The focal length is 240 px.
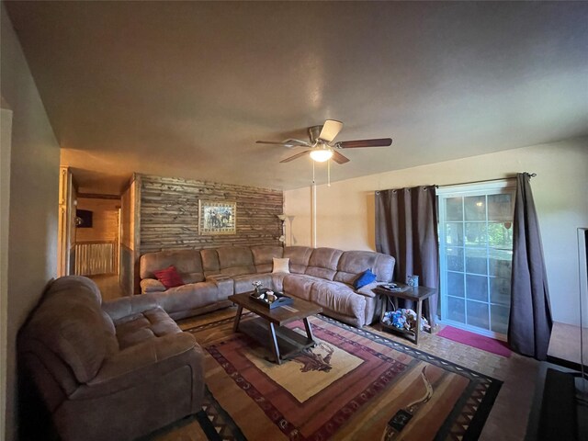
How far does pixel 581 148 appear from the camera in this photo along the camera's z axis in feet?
8.16

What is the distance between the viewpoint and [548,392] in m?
2.05

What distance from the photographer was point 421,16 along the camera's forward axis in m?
1.07

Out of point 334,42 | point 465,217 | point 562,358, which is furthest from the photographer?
point 465,217

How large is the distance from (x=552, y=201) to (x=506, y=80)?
1996 mm

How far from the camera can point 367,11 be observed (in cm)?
104

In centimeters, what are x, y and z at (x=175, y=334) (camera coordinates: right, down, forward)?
(-93, 90, 187)

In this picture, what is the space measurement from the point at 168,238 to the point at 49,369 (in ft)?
11.3

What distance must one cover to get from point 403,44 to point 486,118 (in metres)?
1.43

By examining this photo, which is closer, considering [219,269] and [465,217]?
[465,217]

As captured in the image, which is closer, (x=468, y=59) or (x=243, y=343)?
(x=468, y=59)

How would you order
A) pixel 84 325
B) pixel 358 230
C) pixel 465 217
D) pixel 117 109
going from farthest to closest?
pixel 358 230
pixel 465 217
pixel 117 109
pixel 84 325

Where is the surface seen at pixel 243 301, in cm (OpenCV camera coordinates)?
(-65, 106, 309)

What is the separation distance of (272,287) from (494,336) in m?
3.36

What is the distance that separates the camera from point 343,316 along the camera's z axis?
3459 millimetres

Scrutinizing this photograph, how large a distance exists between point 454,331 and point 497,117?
2731 mm

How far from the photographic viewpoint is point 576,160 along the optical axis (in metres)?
2.52

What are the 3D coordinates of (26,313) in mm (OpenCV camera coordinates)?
(-1675, 583, 1483)

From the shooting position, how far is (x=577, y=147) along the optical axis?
2.51 m

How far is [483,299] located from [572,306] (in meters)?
0.82

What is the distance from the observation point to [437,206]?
140 inches

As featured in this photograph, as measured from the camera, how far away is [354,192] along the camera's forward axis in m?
4.68

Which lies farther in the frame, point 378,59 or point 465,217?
point 465,217
